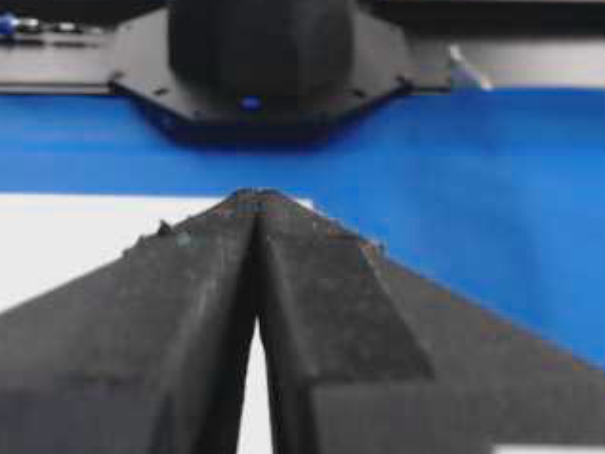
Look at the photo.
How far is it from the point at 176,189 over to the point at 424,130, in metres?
~0.161 meters
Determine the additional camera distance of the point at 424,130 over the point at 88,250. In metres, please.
~0.111 meters
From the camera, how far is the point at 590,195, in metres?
~0.708 meters
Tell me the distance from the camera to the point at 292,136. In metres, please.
~0.749 meters
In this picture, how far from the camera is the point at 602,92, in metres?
~0.767 meters
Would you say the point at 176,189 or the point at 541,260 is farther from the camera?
the point at 176,189
